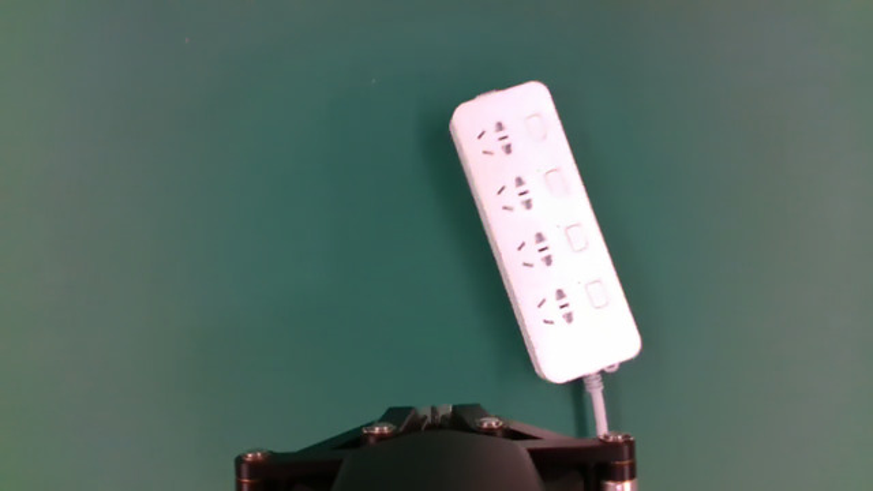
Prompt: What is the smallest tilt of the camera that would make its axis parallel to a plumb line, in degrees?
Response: 7 deg

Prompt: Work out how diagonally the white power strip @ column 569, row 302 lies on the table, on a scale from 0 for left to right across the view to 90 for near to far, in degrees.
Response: 71 deg

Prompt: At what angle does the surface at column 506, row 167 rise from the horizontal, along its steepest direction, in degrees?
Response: 1 deg

